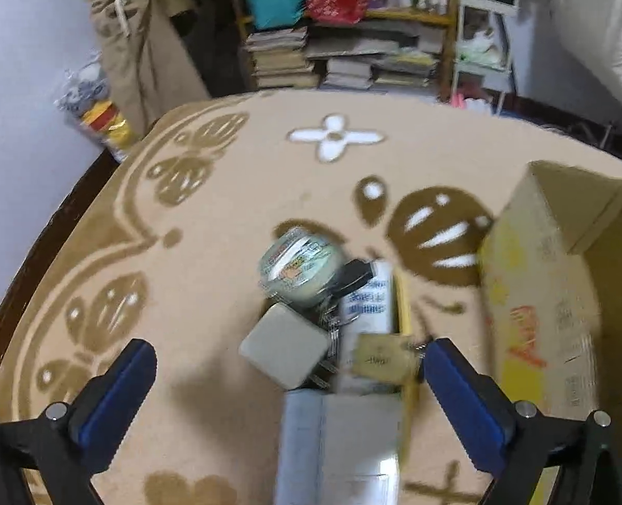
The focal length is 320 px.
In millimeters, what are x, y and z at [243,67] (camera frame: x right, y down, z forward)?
(-228, -655, 980)

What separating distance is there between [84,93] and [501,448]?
1.20 meters

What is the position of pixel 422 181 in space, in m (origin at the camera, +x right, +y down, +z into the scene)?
(0.118, -0.074, 0.318)

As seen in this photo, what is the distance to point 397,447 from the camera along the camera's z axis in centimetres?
17.0

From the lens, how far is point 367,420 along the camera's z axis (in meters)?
0.18

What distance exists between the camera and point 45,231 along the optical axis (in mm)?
846

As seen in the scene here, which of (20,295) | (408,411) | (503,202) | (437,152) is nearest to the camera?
(408,411)

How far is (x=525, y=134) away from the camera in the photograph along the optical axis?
1.243 feet

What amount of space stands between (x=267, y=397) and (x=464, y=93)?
1.22 m

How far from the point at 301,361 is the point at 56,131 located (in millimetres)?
1166

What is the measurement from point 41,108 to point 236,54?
28.49 inches

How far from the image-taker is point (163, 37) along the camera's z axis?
76.6 cm

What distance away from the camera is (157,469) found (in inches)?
7.03

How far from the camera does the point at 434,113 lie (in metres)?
0.40

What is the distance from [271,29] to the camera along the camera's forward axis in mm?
844

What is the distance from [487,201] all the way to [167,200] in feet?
1.18

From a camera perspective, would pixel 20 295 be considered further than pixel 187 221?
Yes

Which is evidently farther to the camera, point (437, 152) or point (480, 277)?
point (437, 152)

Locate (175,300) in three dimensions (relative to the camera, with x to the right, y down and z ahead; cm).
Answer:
(-11.8, 4.2, 26.0)

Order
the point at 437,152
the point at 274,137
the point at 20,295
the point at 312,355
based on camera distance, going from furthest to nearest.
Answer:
the point at 20,295 → the point at 274,137 → the point at 437,152 → the point at 312,355

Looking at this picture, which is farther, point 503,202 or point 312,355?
point 503,202

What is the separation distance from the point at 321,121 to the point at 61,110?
101.4 cm

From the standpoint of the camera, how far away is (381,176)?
326 mm
